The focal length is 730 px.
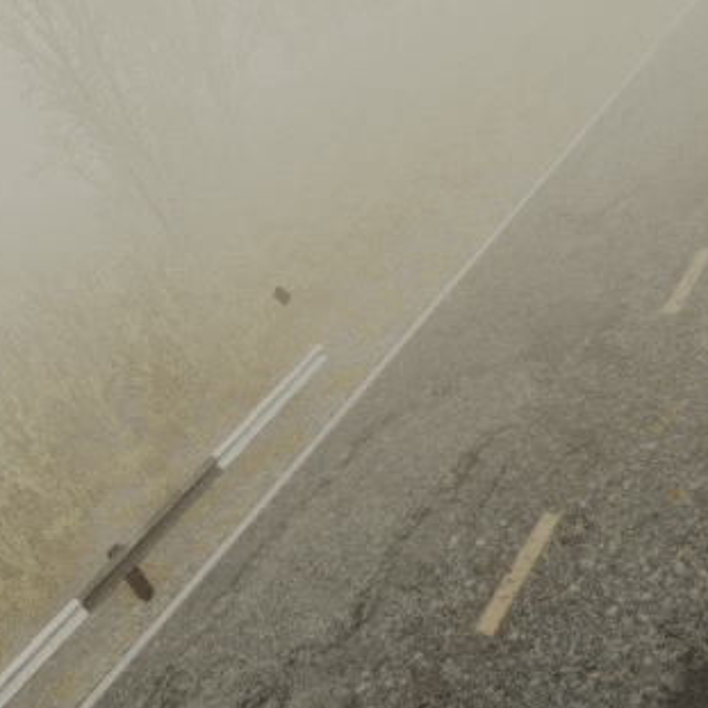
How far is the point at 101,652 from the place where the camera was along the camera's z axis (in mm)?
7888

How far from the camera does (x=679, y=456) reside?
7.44 meters

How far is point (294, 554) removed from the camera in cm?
802

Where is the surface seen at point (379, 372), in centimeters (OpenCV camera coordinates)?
(32, 34, 1105)

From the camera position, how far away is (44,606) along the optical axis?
29.2 ft

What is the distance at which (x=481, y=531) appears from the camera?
24.1 feet

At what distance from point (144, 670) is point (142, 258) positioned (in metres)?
10.9

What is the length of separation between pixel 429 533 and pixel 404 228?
9416 mm

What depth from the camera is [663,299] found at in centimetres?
992

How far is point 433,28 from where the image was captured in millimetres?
33326

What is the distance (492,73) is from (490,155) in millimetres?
5975

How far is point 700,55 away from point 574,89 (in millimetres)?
2868

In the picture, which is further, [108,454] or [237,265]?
[237,265]

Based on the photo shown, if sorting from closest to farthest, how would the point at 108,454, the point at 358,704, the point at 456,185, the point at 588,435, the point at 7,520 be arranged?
1. the point at 358,704
2. the point at 588,435
3. the point at 7,520
4. the point at 108,454
5. the point at 456,185

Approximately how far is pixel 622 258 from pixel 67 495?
8739 mm

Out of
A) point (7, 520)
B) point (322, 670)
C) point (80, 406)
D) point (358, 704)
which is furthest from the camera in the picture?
point (80, 406)

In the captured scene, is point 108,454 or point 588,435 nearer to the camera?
point 588,435

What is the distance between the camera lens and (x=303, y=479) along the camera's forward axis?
30.5 feet

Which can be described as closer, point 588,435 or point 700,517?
point 700,517

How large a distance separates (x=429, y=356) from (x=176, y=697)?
6.02 meters

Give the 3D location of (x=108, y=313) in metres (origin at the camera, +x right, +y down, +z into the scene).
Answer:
(-5.23, -0.81, 15.22)

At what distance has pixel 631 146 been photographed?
14668mm
